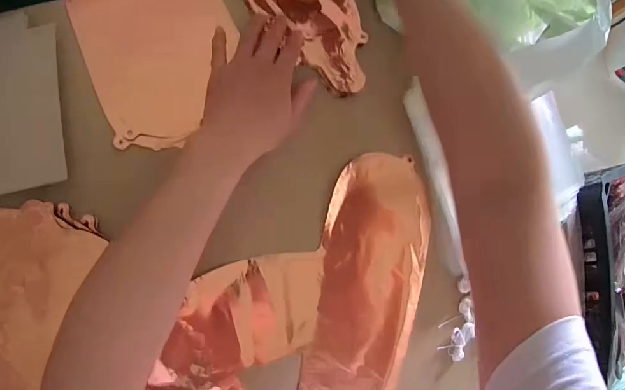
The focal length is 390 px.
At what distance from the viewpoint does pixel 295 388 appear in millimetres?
344

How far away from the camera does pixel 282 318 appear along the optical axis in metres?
0.347

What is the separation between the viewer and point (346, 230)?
0.376 metres

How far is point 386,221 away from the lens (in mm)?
390

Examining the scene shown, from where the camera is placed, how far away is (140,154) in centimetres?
32.2

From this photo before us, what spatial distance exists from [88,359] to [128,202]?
141 millimetres

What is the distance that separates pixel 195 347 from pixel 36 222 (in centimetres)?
18.1

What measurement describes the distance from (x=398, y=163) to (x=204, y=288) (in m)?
0.228

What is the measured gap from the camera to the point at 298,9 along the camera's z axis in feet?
1.262

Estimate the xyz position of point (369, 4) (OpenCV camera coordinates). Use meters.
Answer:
(0.074, -0.220, 0.421)

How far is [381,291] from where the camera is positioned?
0.383 metres

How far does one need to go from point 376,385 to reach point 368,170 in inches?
8.80

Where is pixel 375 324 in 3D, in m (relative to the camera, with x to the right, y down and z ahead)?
(0.066, 0.130, 0.377)

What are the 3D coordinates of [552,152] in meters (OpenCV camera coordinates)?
(0.317, -0.044, 0.440)

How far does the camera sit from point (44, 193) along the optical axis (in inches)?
11.24

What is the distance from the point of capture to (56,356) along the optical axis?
0.218 meters
